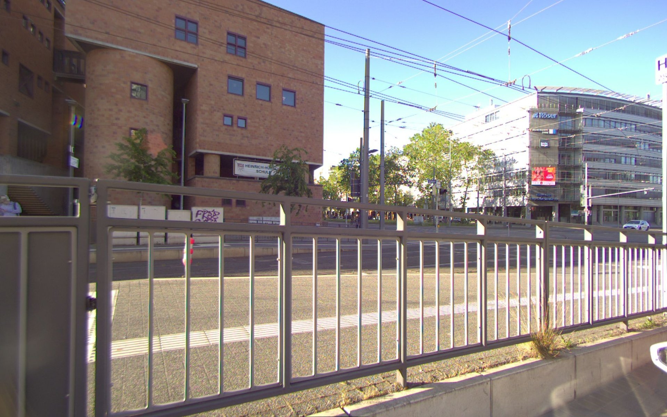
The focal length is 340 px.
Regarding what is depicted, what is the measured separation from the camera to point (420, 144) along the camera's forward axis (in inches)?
2737

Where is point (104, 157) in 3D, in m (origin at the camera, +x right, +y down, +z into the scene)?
(-16.78, -3.73, 24.77)

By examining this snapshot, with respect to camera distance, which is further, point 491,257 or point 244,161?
point 244,161

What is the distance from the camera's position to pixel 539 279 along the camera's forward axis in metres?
6.19

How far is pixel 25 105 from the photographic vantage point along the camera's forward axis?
2791 cm

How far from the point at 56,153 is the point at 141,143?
65.3 feet

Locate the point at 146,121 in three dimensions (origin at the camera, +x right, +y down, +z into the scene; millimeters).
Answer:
(-14457, -6574, 26071)

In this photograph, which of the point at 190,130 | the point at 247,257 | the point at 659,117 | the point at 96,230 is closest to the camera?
the point at 659,117

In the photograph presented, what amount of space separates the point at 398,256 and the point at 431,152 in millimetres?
61011

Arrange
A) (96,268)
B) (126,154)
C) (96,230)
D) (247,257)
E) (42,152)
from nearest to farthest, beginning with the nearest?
(96,268) → (247,257) → (96,230) → (126,154) → (42,152)

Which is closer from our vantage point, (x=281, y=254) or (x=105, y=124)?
(x=281, y=254)

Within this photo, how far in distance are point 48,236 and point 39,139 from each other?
29.3 meters

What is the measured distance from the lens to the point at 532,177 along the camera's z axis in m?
65.0

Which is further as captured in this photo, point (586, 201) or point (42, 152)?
point (586, 201)

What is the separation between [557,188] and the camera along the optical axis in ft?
219

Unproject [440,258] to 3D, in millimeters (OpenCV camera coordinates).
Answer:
(3356, 1458, 10966)

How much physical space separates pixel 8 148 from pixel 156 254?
84.4 ft

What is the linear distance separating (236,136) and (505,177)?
6088 cm

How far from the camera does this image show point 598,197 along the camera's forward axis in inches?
2628

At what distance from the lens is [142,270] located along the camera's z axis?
26.2ft

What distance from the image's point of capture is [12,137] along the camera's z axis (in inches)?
1036

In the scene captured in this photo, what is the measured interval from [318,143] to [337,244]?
863 inches

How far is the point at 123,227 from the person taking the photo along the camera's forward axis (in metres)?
11.9
